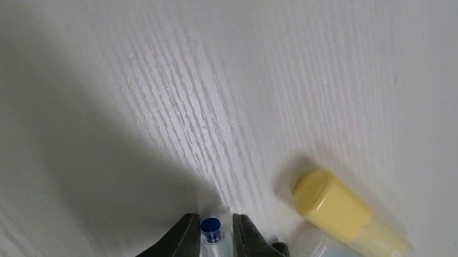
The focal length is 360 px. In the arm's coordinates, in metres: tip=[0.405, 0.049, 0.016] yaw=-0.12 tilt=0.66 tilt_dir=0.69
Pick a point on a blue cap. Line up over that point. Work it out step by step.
Blue cap: pixel (211, 226)
Spot straight below the gripper: (213, 220)
Error right in the image ~ -0.001 m
Error up in the image ~ -0.003 m
Image right, in the arm's axes = (cos(yaw), sin(yaw)) = (cos(-0.12), sin(-0.12)) = (0.993, -0.120)
Image up, in the arm's axes = (-sin(yaw), cos(yaw)) = (0.120, 0.993)
Move = error right * image right + error up * image up = -0.001 * (0.993, -0.120) + (-0.003) * (0.120, 0.993) = (-0.001, -0.003) m
Goal = tip + move = (0.405, 0.049) + (-0.001, -0.003) = (0.404, 0.046) m
Length of the move = sqrt((-0.001)**2 + (-0.003)**2) = 0.003 m
Lined up already (within 0.02 m)? 0.003 < 0.02, so yes
